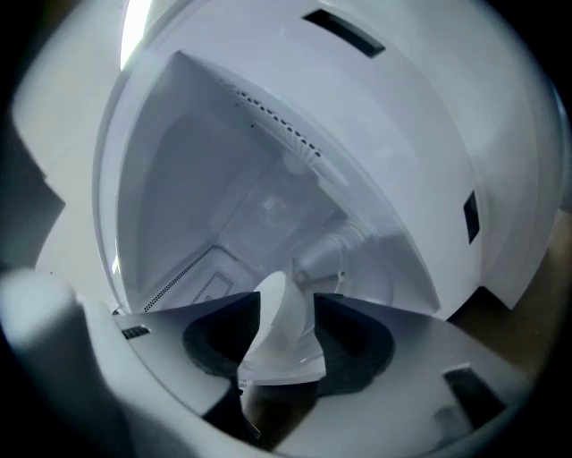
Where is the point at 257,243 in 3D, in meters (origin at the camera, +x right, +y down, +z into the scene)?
(-0.080, 0.042, 0.353)

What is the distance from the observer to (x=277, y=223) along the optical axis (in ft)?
1.091

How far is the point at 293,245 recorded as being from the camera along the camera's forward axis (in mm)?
335

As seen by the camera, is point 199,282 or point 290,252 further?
point 290,252

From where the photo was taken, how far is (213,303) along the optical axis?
0.206ft

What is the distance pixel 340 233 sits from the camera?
0.658 feet

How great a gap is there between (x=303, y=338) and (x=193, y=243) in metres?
0.255

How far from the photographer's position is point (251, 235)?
0.344 m

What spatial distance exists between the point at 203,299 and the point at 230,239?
0.162 metres

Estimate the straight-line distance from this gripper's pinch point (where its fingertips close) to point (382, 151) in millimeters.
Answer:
112

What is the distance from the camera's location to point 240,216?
323 millimetres

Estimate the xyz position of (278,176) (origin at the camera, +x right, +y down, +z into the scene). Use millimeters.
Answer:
(-21, -112, 281)

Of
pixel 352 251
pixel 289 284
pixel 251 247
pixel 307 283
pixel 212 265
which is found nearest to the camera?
pixel 289 284

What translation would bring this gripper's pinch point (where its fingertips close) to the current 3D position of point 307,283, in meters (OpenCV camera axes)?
(0.036, 0.026, 0.079)

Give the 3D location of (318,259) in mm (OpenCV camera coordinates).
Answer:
(48, 50, 205)

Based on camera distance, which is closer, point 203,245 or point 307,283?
point 307,283

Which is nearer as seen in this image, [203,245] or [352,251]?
[352,251]

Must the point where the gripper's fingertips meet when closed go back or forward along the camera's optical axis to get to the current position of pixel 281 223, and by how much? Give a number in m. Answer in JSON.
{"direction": "forward", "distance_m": 0.226}

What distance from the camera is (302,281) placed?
20.0 centimetres

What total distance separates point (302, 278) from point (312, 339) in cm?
10.3

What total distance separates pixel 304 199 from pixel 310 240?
94 millimetres

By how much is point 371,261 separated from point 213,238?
12.77 inches

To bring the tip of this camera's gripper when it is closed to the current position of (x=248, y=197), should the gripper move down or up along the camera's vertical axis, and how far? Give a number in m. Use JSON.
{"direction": "up", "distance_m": 0.125}

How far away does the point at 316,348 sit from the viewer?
98 mm

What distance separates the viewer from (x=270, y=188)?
295 mm

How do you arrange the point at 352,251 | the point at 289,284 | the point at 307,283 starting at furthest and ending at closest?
the point at 307,283
the point at 352,251
the point at 289,284

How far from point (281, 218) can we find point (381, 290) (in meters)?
0.264
